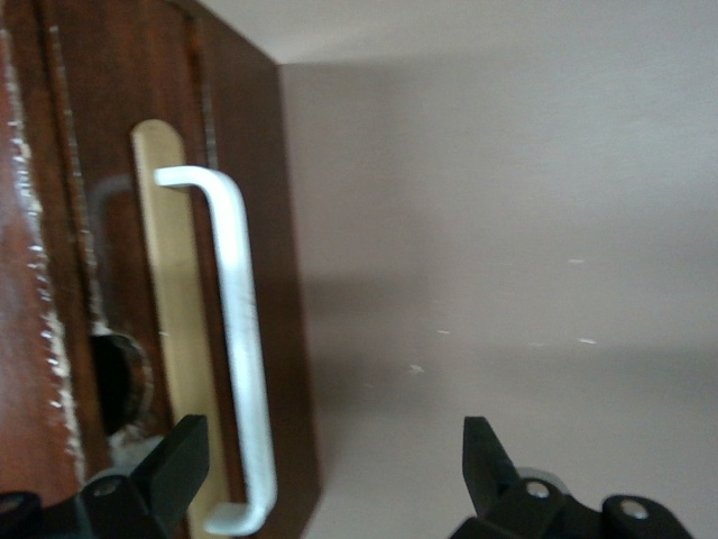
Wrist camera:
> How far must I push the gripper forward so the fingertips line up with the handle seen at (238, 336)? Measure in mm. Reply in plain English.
In the gripper's forward direction, the gap from the tips to the handle seen at (238, 336) measures 24 mm.
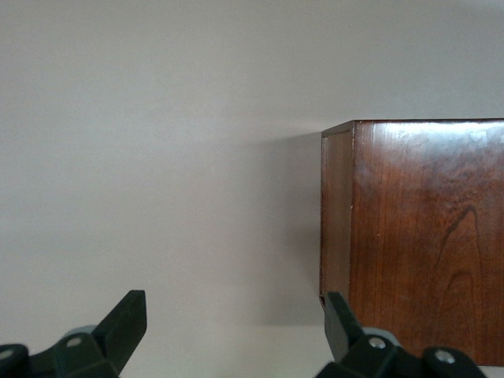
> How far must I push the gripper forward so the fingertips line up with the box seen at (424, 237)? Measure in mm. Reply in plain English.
In the gripper's forward direction, the gap from the tips to the box seen at (424, 237) measures 240 mm.
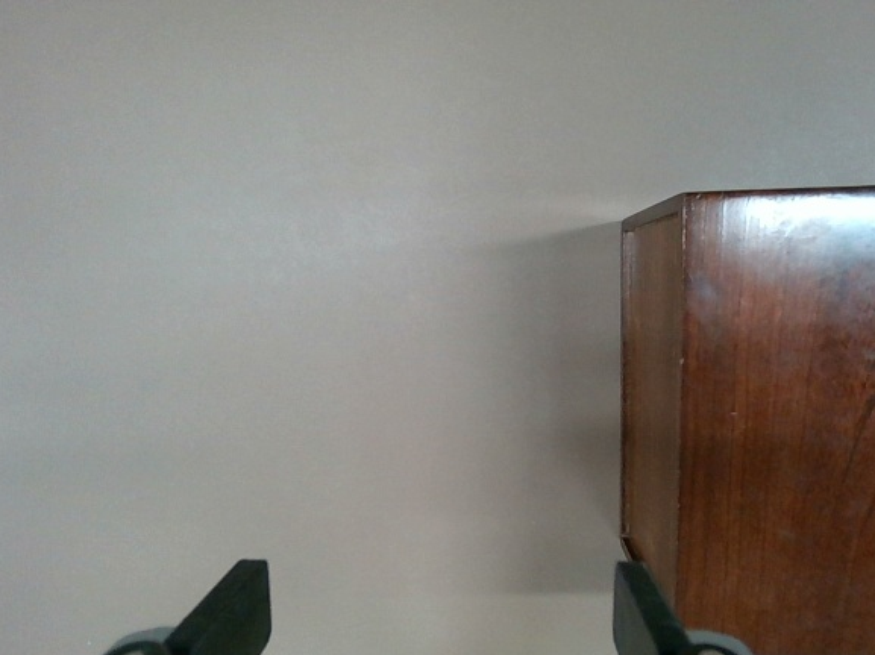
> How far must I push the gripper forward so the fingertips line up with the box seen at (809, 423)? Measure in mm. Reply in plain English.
In the gripper's forward direction, the gap from the tips to the box measures 243 mm.
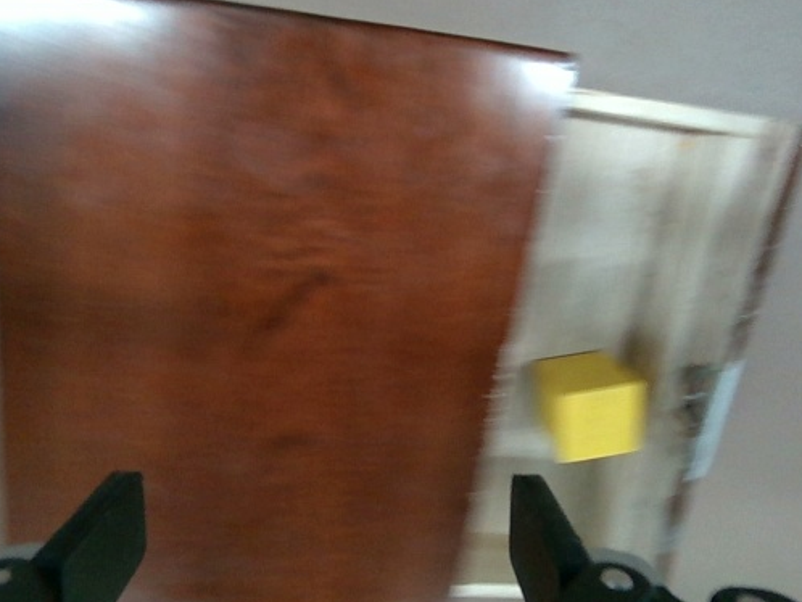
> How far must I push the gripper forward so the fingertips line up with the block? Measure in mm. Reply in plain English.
In the gripper's forward direction, the gap from the tips to the block measures 237 mm.
